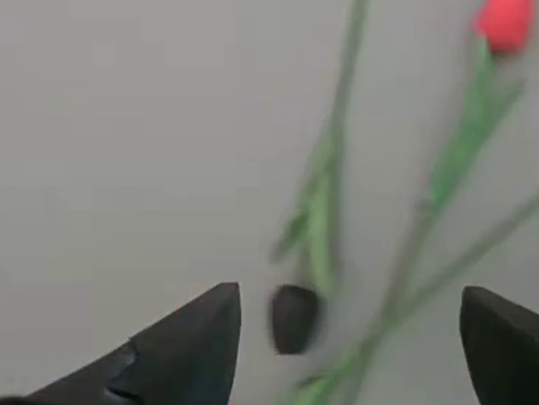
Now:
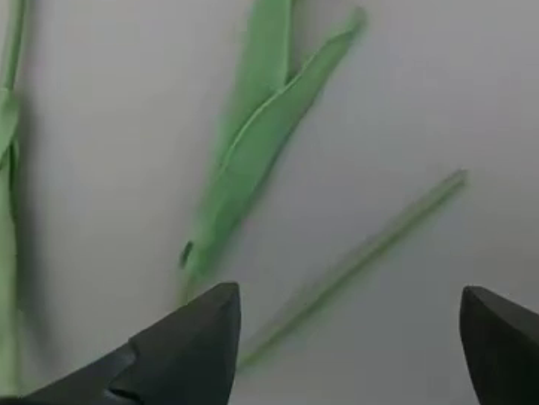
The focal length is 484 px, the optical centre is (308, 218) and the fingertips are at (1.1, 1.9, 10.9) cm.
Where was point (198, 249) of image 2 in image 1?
[427, 205]
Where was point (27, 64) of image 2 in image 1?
[342, 115]
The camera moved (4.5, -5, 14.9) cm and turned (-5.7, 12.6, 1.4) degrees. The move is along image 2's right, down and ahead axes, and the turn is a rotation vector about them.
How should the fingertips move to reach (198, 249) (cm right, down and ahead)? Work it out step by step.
In image 1: (427, 205)
Lens distortion: small
Corrected for the turn = (427, 205) rotated by (5.7, -12.6, -1.4) degrees = (318, 156)
Parallax in x = 318 − 198 = 120 px
Pixels from centre = 318 − 308 = 10 px
Depth = (focal length × move right − pixels from centre × move ahead) / parallax = (484 × 4.5 − 10 × 14.9) / 120 = (2178 − 149) / 120 = 2029 / 120 = 16.9 cm
Right of the camera = (x − centre x) × depth / focal length = (198 − 308) × 16.9 / 484 = -3.8 cm
Down from the camera = (y − centre y) × depth / focal length = (249 − 218) × 16.9 / 484 = 1.1 cm
Offset = (right, down, depth) − fingertips = (-3.8, 1.1, 16.9) − (1.1, 1.9, 10.9) = (-4.9, -0.8, 6.0) cm
Would the fingertips close on that exact spot? no
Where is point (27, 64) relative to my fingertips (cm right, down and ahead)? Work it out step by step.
In image 1: (342, 115)
Lens distortion: small
Corrected for the turn = (342, 115) rotated by (5.7, -12.6, -1.4) degrees = (231, 62)
Parallax in x = 231 − 27 = 204 px
Pixels from centre = 231 − 308 = -77 px
Depth = (focal length × move right − pixels from centre × move ahead) / parallax = (484 × 4.5 − (-77) × 14.9) / 204 = (2178 − (-1147.3)) / 204 = 3325.3 / 204 = 16.3 cm
Right of the camera = (x − centre x) × depth / focal length = (27 − 308) × 16.3 / 484 = -9.5 cm
Down from the camera = (y − centre y) × depth / focal length = (64 − 218) × 16.3 / 484 = -5.2 cm
Offset = (right, down, depth) − fingertips = (-9.5, -5.2, 16.3) − (1.1, 1.9, 10.9) = (-10.6, -7.1, 5.4) cm
Would the fingertips close on that exact spot? no
